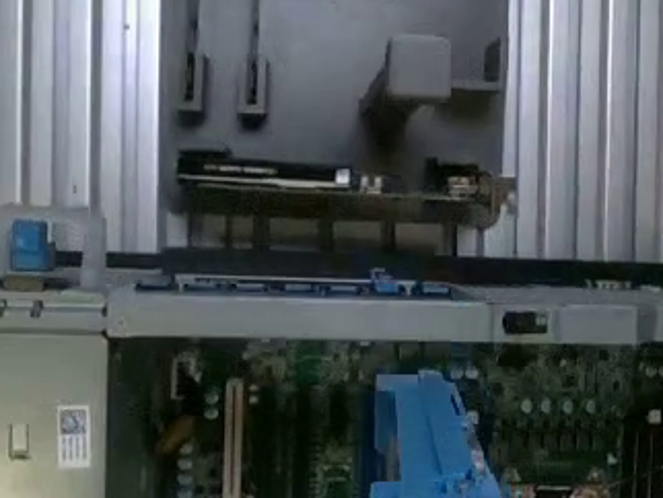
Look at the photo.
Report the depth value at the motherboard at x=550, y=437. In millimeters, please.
494
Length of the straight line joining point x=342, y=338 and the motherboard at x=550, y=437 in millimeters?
222
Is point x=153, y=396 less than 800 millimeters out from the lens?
Yes
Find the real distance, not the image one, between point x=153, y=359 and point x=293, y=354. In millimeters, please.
93
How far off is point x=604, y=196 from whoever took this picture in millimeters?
516
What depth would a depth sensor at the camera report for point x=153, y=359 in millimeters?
424
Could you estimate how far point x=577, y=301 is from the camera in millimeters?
356
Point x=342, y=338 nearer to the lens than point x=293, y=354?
Yes
